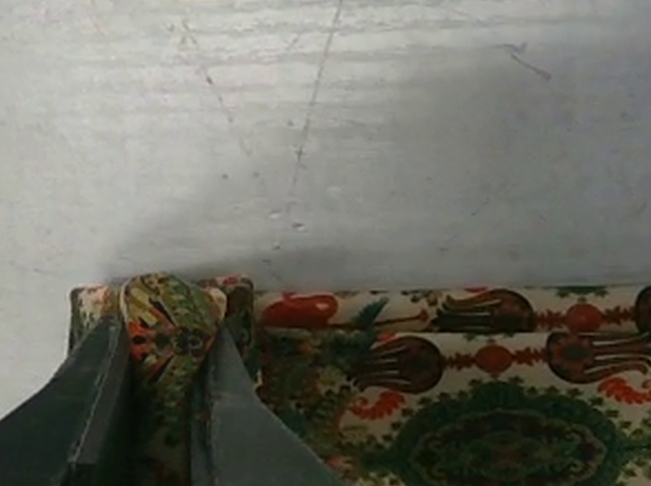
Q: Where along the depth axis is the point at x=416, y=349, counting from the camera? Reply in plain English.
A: 17.0 centimeters or so.
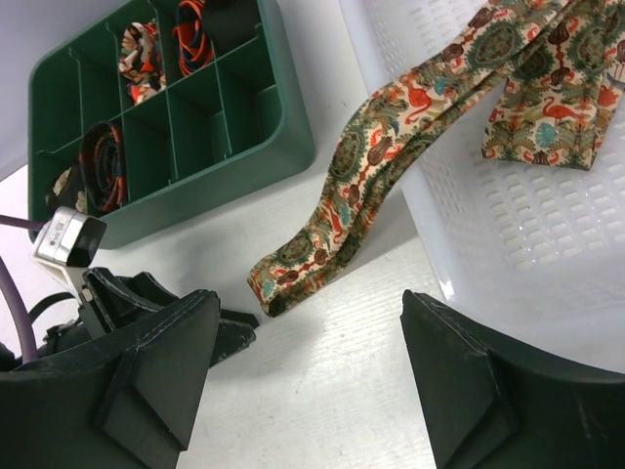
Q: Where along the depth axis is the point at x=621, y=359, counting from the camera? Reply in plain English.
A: 24.9 centimeters or so.
